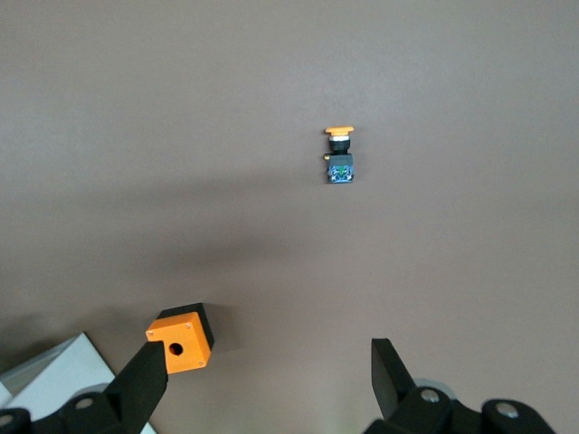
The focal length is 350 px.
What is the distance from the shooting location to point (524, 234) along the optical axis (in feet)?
1.753

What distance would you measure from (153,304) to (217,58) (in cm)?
39.3

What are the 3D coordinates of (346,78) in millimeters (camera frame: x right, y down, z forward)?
(77, -195, 484)

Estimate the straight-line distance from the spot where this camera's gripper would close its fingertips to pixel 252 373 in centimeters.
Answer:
48.7

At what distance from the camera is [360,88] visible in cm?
48.7

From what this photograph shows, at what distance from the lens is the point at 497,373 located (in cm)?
59.4

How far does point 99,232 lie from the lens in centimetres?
54.4

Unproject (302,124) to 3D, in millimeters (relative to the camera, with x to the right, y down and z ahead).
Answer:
(16, -135, 501)

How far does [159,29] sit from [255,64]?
138mm

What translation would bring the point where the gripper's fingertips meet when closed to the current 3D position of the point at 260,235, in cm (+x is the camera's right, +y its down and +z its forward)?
(-3.8, -3.3, 37.8)

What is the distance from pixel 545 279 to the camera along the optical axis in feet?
1.810

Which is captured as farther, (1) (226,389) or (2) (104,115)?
(1) (226,389)

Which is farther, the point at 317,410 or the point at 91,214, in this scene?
the point at 317,410

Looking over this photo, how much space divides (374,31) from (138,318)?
0.568m

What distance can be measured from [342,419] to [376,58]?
23.57 inches

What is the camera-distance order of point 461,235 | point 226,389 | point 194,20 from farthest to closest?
point 226,389 → point 461,235 → point 194,20

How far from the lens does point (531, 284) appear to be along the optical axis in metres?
0.554

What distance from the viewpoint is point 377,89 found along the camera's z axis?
0.487 meters

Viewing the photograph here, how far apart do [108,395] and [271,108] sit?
0.439m

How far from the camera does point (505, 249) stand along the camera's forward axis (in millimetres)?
540

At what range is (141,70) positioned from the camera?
487 millimetres

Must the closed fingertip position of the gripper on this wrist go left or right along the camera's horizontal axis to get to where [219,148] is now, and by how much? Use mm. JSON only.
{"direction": "left", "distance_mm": 95}

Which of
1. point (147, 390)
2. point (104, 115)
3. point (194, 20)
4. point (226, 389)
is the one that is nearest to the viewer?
point (147, 390)

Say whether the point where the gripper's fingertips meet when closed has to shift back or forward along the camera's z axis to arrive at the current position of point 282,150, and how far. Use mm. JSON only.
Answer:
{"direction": "forward", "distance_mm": 346}

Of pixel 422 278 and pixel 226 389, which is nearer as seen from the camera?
pixel 422 278

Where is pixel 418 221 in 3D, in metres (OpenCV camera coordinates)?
(0.193, 0.005, 0.532)

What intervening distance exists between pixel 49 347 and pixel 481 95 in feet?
2.600
